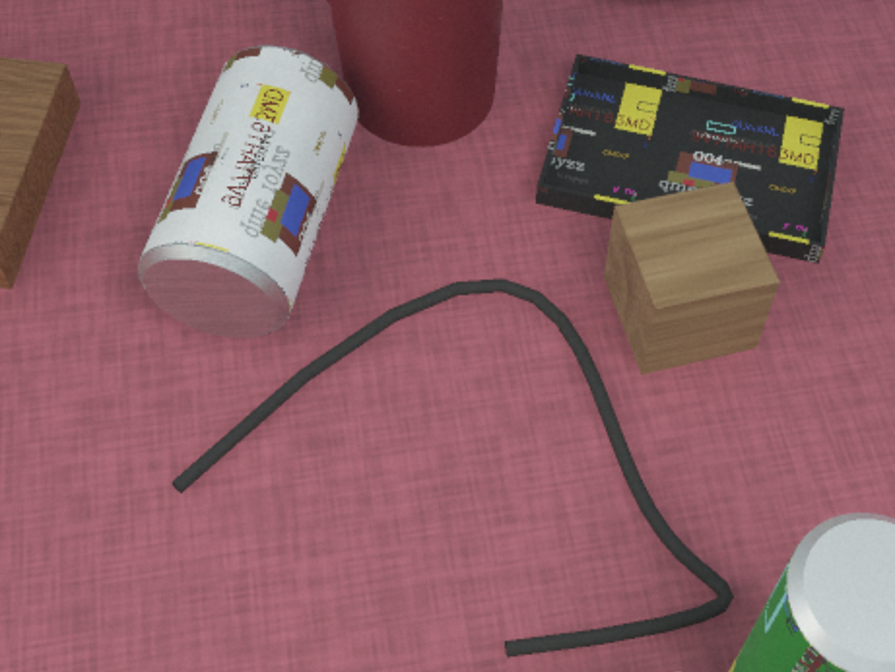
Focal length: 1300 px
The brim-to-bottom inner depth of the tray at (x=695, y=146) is 0.011 metres.
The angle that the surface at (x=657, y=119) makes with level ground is 0 degrees.
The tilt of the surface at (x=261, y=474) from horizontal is 0 degrees.
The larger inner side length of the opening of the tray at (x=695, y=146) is 0.134 metres.
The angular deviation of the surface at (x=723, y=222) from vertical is 90 degrees.
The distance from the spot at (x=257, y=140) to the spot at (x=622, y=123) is 0.192 metres.
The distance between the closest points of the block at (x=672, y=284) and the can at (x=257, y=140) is 0.128 metres.
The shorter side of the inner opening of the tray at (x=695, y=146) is 0.085 metres.
